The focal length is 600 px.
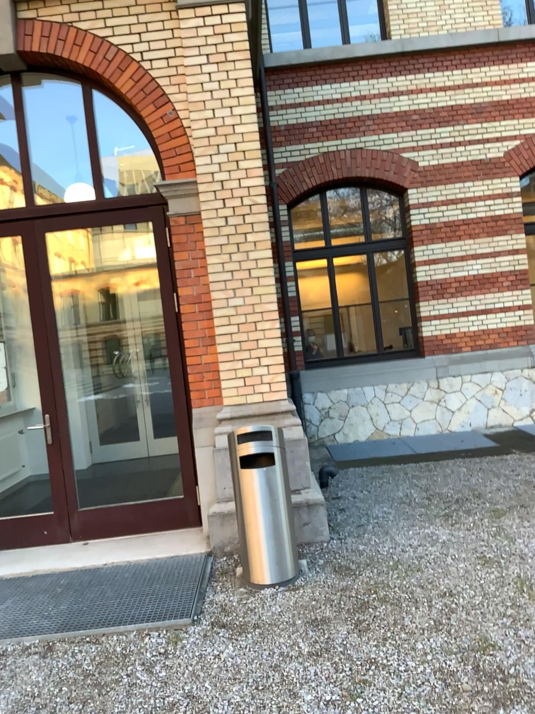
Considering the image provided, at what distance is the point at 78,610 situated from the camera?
3.65m

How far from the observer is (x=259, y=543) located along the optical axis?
3.80 metres

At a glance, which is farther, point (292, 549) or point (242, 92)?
point (242, 92)

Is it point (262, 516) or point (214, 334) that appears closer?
point (262, 516)

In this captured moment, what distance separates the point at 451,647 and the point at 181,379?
2.86m

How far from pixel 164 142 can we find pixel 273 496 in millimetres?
2899

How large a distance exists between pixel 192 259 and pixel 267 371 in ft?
3.55

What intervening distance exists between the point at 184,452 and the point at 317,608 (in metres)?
1.96

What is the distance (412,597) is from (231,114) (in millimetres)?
3615

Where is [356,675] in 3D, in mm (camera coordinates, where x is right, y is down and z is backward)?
(417, 1501, -2746)

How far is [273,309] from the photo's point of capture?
185 inches

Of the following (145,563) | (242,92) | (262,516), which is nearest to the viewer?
(262,516)

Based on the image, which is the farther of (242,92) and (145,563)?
(242,92)

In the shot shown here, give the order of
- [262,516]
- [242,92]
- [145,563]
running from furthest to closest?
[242,92]
[145,563]
[262,516]

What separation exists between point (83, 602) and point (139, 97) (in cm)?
375

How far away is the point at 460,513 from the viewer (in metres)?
4.66

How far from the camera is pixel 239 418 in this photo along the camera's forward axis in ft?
15.2

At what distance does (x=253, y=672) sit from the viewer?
9.41 ft

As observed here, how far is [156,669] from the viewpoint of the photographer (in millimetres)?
2980

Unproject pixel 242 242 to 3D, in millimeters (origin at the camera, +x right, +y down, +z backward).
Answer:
(-185, -827, -4629)

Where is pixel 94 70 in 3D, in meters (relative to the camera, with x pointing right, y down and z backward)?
(-1.35, -2.20, -4.70)

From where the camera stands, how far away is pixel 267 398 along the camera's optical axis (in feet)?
15.3

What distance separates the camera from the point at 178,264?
15.9ft
